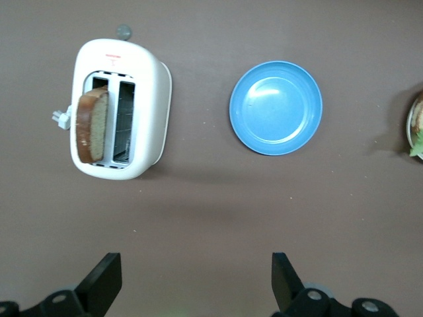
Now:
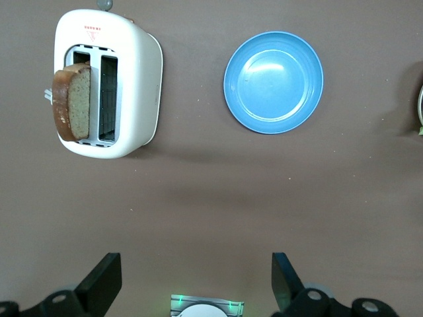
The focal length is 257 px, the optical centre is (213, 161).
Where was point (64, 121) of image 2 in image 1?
[85, 144]
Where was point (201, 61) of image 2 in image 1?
[208, 87]
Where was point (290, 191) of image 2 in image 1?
[292, 210]
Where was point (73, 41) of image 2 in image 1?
[93, 67]
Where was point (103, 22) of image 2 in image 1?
[123, 51]
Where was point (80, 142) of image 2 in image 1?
[94, 164]
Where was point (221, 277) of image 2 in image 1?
[223, 298]
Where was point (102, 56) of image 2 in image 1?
[121, 82]
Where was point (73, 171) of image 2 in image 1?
[77, 192]
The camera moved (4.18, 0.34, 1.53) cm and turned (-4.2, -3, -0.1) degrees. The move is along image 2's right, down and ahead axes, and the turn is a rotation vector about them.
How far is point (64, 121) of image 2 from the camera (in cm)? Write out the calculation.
Match in image 1: (85, 144)
Lens distortion: small
Corrected for the turn = (85, 144) rotated by (4.2, 3, 0.1) degrees = (101, 125)
Parallax in x = 101 - 64 = 37 px
Pixels from centre = 101 - 213 = -112 px
Depth = (focal length * move right - pixels from centre * move ahead) / parallax = (257 * 4.18 - (-112) * 1.53) / 37 = (1074.26 - (-171.36)) / 37 = 1245.62 / 37 = 33.7 cm
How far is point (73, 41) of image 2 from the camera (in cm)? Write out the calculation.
Match in image 1: (93, 67)
Lens distortion: small
Corrected for the turn = (93, 67) rotated by (4.2, 3, 0.1) degrees = (106, 47)
Parallax in x = 106 - 73 = 33 px
Pixels from centre = 106 - 213 = -107 px
Depth = (focal length * move right - pixels from centre * move ahead) / parallax = (257 * 4.18 - (-107) * 1.53) / 33 = (1074.26 - (-163.71)) / 33 = 1237.97 / 33 = 37.5 cm
